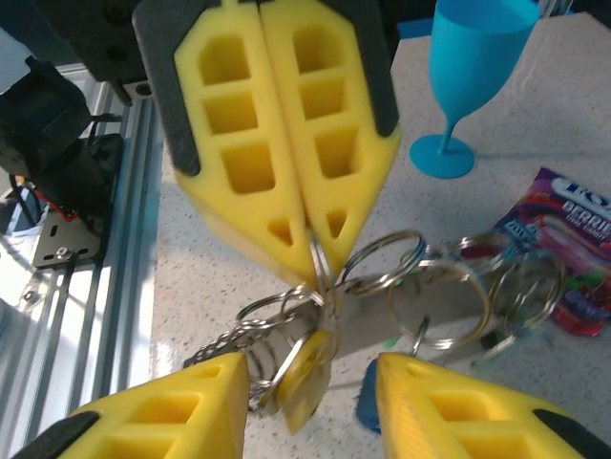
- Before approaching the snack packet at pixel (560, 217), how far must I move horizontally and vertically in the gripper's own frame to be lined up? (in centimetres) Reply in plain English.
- The alignment correction needed for the snack packet at pixel (560, 217) in the gripper's own frame is 23.7 centimetres to the right and 6.9 centimetres down.
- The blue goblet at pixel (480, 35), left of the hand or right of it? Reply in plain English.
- To line up with the blue goblet at pixel (480, 35), the gripper must shift right.
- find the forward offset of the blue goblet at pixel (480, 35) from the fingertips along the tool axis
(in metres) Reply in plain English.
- Ignoring sideways offset, the blue goblet at pixel (480, 35) is ahead of the fingertips along the tool axis by 0.263 metres.
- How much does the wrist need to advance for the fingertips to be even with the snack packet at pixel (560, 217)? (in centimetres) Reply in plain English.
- To be level with the snack packet at pixel (560, 217), the gripper must still advance 25.2 centimetres.
